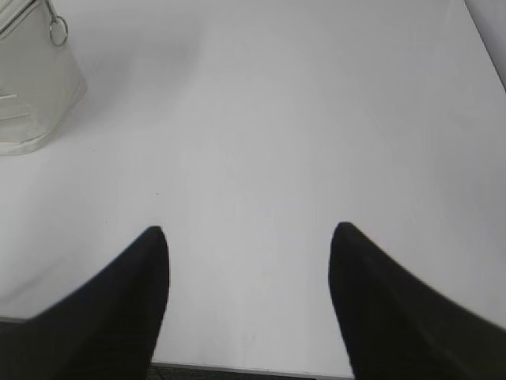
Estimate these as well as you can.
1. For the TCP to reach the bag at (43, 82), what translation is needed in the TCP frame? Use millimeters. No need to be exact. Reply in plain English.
188 millimetres left, 1 millimetre up and 273 millimetres forward in the gripper frame.
